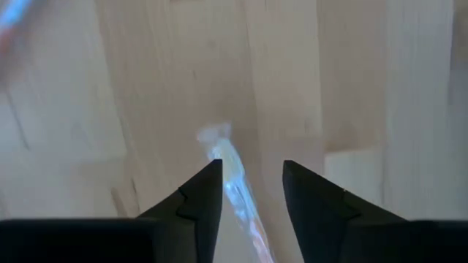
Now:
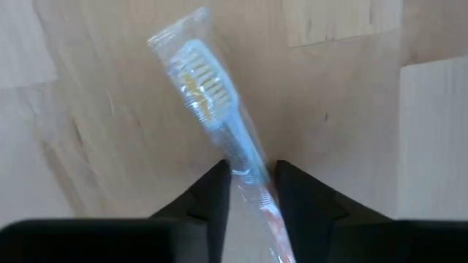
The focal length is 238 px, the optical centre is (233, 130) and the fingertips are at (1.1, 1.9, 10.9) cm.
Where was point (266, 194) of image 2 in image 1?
[254, 225]
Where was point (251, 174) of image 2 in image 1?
[245, 213]
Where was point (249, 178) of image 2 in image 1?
[244, 215]
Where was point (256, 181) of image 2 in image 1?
[248, 216]
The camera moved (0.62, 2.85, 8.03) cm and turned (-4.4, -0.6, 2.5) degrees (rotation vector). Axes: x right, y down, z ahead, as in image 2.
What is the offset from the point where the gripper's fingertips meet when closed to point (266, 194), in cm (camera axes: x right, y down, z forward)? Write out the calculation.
In image 1: (254, 225)
Lens distortion: small
With the camera's turn undone = (254, 225) rotated by (4.4, 0.6, -2.5) degrees = (260, 203)
Parallax in y = 203 − 194 = 9 px, too small to triangulate
Depth ≈ 10.0 cm
Right of the camera = (x − centre x) × depth ÷ focal length = (266 − 233) × 10.0 ÷ 238 = 1.4 cm
Down from the camera = (y − centre y) × depth ÷ focal length = (194 − 130) × 10.0 ÷ 238 = 2.7 cm
Offset = (right, down, depth) − fingertips = (1.4, 2.7, 10.0) − (1.1, 1.9, 10.9) = (0.3, 0.8, -0.9) cm
Would closing now pinch that exact spot? yes
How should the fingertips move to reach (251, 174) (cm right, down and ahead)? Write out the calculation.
In image 1: (245, 213)
Lens distortion: small
With the camera's turn undone = (245, 213) rotated by (4.4, 0.6, -2.5) degrees = (250, 192)
Parallax in y = 192 − 174 = 18 px
Pixels from centre = 192 − 130 = 62 px
Depth = (focal length × move down − pixels from centre × move ahead) ÷ parallax = (238 × 2.85 − 62 × 8.03) ÷ 18 = (678.3 − 497.86) ÷ 18 = 180.44 ÷ 18 = 10.0 cm
Right of the camera = (x − centre x) × depth ÷ focal length = (251 − 233) × 10.0 ÷ 238 = 0.8 cm
Down from the camera = (y − centre y) × depth ÷ focal length = (174 − 130) × 10.0 ÷ 238 = 1.8 cm
Offset = (right, down, depth) − fingertips = (0.8, 1.8, 10.0) − (1.1, 1.9, 10.9) = (-0.3, -0.1, -0.9) cm
Would closing now pinch that exact spot? yes
